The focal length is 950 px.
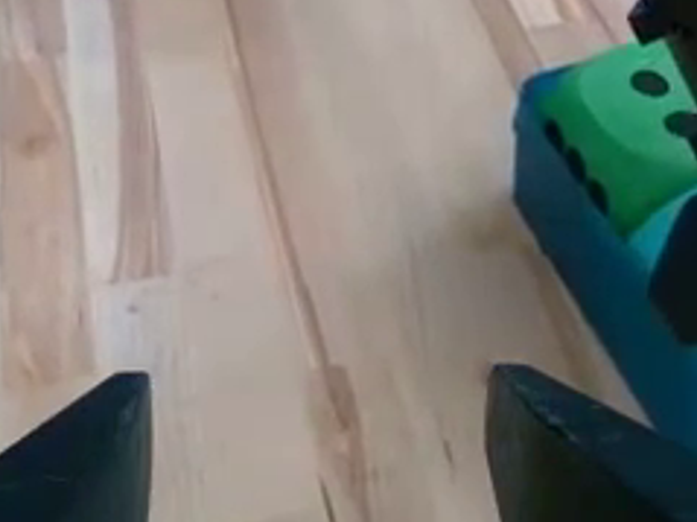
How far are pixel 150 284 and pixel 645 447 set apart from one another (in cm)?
38.4

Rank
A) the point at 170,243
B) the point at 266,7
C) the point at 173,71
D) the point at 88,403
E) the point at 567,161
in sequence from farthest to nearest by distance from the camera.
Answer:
1. the point at 266,7
2. the point at 173,71
3. the point at 170,243
4. the point at 567,161
5. the point at 88,403

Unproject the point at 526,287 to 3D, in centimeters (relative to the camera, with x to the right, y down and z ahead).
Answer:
(8.3, 1.2, 46.0)

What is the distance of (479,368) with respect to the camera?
1.423 feet

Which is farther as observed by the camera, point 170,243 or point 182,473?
point 170,243

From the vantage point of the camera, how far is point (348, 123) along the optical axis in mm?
518

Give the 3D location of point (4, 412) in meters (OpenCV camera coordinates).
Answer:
(-0.153, 0.067, 0.408)

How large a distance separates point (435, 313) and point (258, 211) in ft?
0.342

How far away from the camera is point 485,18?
1.873 feet

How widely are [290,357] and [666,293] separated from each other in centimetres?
20.7

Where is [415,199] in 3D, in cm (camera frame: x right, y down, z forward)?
(3.3, -3.1, 48.9)

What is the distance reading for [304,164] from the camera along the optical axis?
50.0cm

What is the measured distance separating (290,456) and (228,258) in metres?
0.108

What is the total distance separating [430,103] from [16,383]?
266 mm

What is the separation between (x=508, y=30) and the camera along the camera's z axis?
56.4 centimetres

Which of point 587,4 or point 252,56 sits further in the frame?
point 587,4

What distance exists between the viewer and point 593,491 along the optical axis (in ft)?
0.272

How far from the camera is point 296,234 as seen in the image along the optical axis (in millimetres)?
473

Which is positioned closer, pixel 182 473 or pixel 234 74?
pixel 182 473

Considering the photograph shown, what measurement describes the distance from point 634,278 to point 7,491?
1.163 feet

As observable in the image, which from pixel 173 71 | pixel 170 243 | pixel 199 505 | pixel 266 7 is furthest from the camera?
pixel 266 7

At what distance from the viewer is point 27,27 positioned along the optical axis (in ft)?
1.820

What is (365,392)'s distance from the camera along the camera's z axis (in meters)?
0.424
